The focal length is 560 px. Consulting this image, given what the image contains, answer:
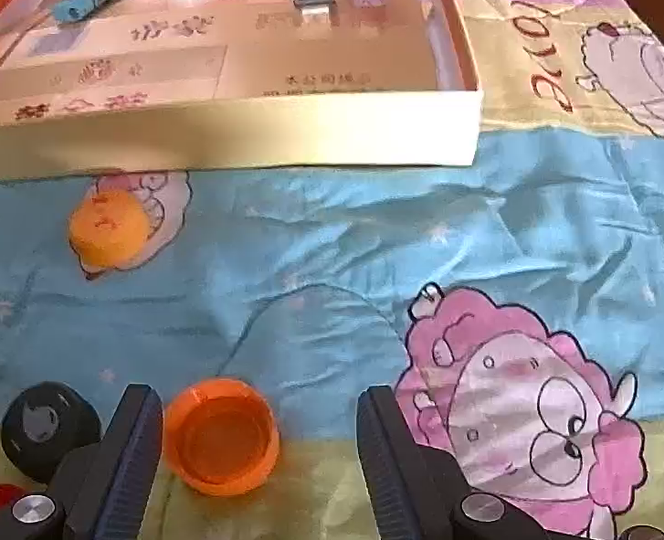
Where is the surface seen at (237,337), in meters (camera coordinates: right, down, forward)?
(-0.029, 0.021, 0.170)

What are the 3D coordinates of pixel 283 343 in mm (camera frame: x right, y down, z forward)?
(-14, 22, 168)

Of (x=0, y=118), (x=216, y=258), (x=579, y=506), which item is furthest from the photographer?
(x=0, y=118)

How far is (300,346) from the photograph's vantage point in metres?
0.167

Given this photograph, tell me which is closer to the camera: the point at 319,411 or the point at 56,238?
the point at 319,411

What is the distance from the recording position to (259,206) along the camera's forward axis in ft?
0.668

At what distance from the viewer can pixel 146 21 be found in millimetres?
293

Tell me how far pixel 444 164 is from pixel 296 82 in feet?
0.273

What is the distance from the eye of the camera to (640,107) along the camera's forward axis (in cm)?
23.2

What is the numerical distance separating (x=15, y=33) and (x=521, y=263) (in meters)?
0.339

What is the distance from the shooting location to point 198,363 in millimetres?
166

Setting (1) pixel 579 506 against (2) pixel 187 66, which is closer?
(1) pixel 579 506

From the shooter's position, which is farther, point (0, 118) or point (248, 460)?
point (0, 118)

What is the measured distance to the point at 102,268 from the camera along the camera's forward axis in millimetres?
192

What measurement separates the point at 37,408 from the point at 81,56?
21.6 cm

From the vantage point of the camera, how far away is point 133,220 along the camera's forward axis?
0.192m

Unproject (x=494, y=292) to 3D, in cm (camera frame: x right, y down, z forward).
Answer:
(5.2, 0.7, 17.4)

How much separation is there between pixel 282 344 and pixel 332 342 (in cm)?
1.5

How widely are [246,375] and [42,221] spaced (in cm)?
11.6

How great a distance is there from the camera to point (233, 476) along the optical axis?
136 millimetres

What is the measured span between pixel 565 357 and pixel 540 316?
0.016 m

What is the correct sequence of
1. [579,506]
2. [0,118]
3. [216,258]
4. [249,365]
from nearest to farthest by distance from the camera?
[579,506] < [249,365] < [216,258] < [0,118]

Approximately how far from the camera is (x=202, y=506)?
0.138 m
